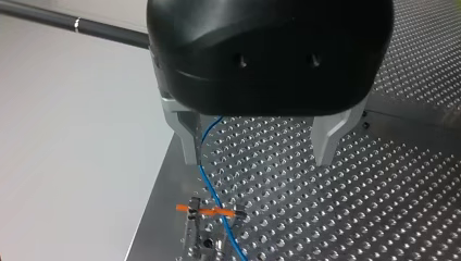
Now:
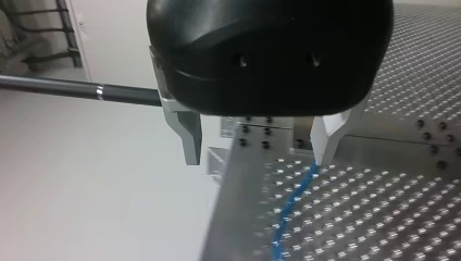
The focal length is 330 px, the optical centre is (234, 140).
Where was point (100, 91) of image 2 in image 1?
[76, 25]
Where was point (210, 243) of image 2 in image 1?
[167, 158]
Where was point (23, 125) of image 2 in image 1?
out of view
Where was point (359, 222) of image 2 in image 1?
[276, 154]
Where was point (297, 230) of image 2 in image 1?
[231, 155]
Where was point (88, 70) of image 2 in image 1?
out of view
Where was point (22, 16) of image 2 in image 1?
out of view
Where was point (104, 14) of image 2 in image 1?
out of view
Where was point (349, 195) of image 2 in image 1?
[274, 135]
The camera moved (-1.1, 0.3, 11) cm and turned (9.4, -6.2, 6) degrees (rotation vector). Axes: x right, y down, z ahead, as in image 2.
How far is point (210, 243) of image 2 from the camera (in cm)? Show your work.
Same point in image 1: (167, 158)
Lens distortion: small
With the camera's turn undone = (167, 158) rotated by (-9.4, 6.2, -6) degrees = (207, 218)
Disparity in y = 218 - 243 = -25 px
Pixels from centre = 218 - 140 = 78 px
Depth = (focal length * move down - pixels from centre * move ahead) / disparity = (330 * 0.3 - 78 * 11) / (-25) = (99 - 858) / (-25) = -759 / (-25) = 30.4 cm
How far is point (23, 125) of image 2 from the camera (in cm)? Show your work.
Same point in image 1: out of view, so can't triangulate
Depth by eye ~ 152.9 cm
